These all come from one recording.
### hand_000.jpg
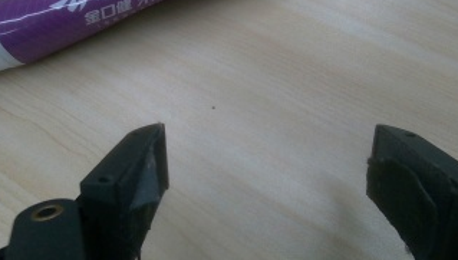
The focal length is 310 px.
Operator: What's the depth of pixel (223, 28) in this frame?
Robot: 158 millimeters
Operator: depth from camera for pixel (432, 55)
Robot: 143 millimeters
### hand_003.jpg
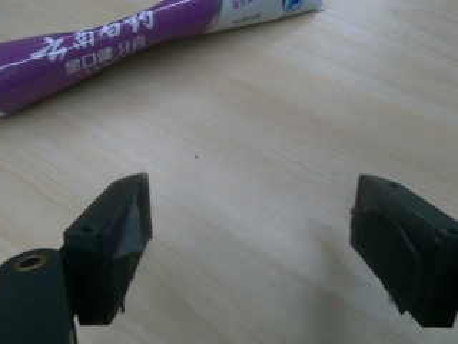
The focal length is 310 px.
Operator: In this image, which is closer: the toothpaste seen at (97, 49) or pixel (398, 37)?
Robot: the toothpaste seen at (97, 49)
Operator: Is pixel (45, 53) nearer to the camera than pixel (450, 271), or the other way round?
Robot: pixel (450, 271)
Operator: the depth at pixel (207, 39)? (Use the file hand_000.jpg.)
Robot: 156 millimeters
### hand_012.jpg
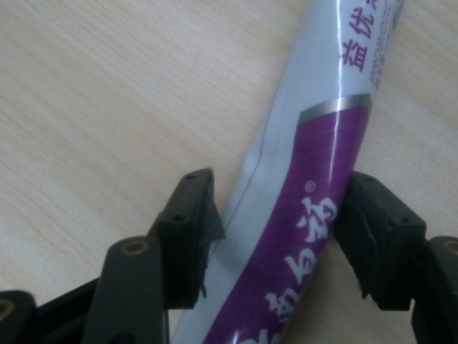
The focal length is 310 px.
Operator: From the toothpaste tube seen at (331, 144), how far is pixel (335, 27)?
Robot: 31 millimeters
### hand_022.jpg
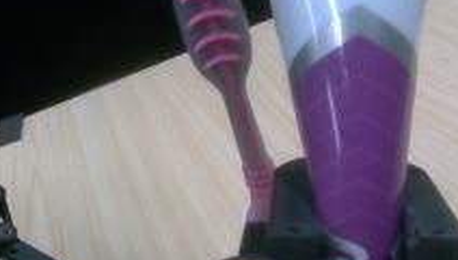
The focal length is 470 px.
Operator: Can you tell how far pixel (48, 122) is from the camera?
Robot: 439 millimeters
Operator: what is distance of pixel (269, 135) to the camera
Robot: 342 millimeters
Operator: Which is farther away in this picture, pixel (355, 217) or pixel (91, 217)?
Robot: pixel (91, 217)
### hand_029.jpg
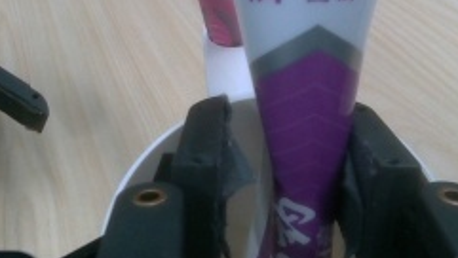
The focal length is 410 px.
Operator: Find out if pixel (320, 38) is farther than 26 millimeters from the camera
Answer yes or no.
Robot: yes
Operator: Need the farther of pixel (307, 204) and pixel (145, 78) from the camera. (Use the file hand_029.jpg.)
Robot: pixel (145, 78)
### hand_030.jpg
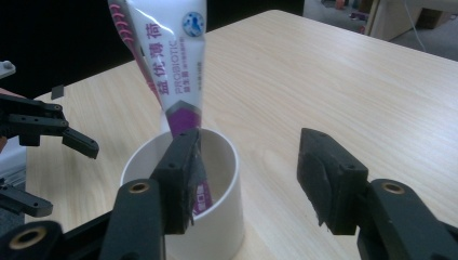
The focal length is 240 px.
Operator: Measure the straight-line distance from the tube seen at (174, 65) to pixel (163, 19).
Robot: 24 millimeters
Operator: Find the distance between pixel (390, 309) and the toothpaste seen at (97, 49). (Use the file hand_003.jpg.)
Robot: 153 millimeters
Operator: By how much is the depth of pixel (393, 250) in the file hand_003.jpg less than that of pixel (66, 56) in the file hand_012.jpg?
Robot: 57 millimeters
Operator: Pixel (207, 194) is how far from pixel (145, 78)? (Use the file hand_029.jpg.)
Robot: 208 millimeters
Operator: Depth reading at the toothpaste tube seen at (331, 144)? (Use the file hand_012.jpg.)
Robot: 79 millimeters
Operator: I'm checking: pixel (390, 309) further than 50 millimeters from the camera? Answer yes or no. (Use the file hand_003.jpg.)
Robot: yes
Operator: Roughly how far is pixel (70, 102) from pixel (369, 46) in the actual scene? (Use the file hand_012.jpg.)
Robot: 114 millimeters
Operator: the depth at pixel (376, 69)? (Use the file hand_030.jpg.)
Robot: 367 millimeters
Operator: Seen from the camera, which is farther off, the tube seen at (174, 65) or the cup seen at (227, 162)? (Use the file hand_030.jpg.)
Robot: the cup
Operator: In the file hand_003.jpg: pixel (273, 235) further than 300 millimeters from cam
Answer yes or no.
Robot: no
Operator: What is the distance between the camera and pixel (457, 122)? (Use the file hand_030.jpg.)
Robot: 273 millimeters
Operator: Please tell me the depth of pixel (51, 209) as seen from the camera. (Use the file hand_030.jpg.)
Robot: 202 millimeters
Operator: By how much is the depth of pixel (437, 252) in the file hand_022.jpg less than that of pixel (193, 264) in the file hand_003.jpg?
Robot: 49 millimeters
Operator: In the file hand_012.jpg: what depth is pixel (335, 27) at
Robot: 80 millimeters
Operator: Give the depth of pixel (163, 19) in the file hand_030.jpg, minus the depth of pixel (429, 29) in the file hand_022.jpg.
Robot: -279 millimeters
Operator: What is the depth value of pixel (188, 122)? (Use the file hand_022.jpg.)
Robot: 382 millimeters
